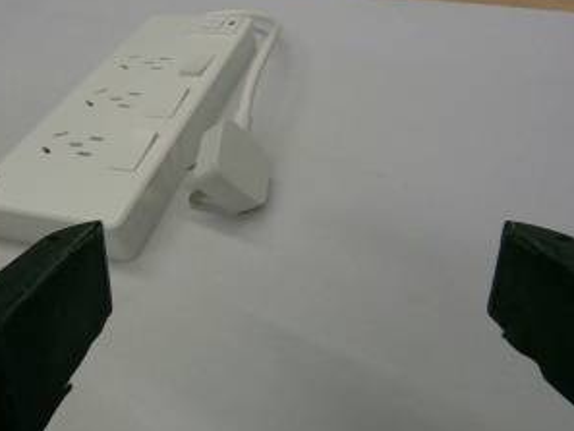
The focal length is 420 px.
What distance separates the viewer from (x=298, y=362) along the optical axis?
155mm

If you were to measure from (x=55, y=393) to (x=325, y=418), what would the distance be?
0.098 metres

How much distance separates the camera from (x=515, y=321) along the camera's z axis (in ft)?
0.290

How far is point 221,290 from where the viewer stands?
0.177 m

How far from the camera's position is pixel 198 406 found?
14.5cm

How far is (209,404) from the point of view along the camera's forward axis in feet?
0.477

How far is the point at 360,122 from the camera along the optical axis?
0.254 meters

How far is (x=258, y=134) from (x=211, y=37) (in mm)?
93

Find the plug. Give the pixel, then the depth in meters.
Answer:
(234, 169), 0.190 meters

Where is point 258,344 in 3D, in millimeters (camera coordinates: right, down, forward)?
(-11, 49, 160)

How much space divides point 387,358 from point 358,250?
50 mm

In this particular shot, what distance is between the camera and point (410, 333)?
0.530ft

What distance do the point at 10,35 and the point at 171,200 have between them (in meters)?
0.304

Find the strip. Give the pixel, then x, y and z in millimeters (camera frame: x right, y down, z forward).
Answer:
[113,130], at (-94, -46, 220)

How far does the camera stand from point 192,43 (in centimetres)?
28.6

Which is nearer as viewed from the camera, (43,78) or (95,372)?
(95,372)

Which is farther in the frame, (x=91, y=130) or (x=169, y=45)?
(x=169, y=45)

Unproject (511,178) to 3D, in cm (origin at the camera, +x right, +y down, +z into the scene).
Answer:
(11.1, -1.8, 21.6)

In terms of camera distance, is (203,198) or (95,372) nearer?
(95,372)
